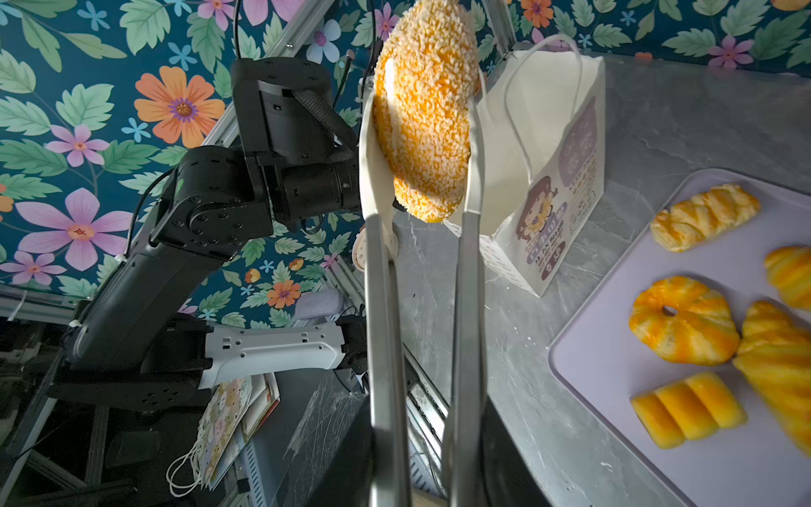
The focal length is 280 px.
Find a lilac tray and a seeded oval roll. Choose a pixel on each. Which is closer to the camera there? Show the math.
Lilac tray: pixel (744, 467), depth ~ 32.2 cm
Seeded oval roll: pixel (429, 57), depth ~ 13.5 cm
Comparison: 13.5 < 32.2
Closer: seeded oval roll
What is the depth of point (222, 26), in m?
0.462
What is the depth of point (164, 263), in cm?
23.1
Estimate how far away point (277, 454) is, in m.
0.673
